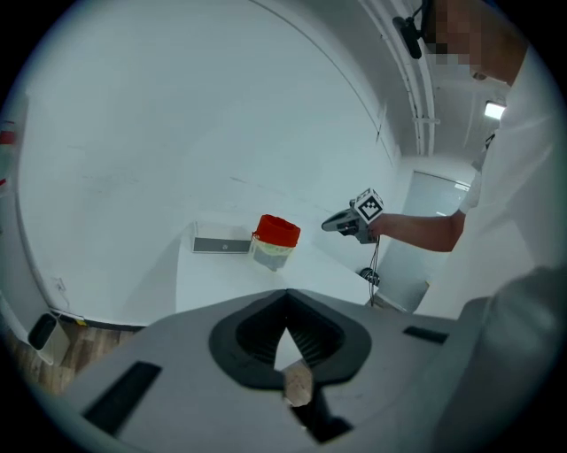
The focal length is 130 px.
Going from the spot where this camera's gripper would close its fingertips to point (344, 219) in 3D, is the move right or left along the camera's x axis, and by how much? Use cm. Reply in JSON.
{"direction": "right", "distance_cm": 17.5}

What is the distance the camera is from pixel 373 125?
107.3cm

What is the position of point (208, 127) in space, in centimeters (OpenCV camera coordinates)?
(-32.1, -40.6, 43.4)

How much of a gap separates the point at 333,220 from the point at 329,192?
61.0 cm

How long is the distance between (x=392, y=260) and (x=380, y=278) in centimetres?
40.2

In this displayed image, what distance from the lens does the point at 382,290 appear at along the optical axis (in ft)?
6.585

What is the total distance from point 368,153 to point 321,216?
884 millimetres

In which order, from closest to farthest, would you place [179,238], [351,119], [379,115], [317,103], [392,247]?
[179,238] → [317,103] → [351,119] → [379,115] → [392,247]

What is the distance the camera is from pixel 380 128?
46.22 inches

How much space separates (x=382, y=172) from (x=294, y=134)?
1.470 m

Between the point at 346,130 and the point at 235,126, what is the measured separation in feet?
2.852

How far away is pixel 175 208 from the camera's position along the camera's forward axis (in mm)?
470

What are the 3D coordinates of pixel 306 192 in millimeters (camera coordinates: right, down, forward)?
(137, -217, 852)

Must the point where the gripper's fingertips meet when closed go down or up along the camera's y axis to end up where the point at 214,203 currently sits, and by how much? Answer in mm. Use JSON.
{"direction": "up", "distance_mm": 156}

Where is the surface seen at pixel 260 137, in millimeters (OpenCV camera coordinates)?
(-126, -427, 571)

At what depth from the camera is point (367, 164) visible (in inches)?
46.68

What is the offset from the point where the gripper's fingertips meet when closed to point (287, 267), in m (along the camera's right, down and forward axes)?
(-0.001, 0.140, 0.484)

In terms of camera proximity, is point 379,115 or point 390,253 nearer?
point 379,115

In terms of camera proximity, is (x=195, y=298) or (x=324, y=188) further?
(x=324, y=188)

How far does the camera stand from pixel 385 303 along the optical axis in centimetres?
178.3

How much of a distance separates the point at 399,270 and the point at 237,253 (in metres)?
2.624

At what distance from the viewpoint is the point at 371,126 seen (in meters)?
1.057

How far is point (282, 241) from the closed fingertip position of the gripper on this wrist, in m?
0.390

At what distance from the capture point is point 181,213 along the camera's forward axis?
19.25 inches

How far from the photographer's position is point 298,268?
61.7cm

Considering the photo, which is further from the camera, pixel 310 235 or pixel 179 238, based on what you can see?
pixel 310 235

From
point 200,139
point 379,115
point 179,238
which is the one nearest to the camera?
point 200,139
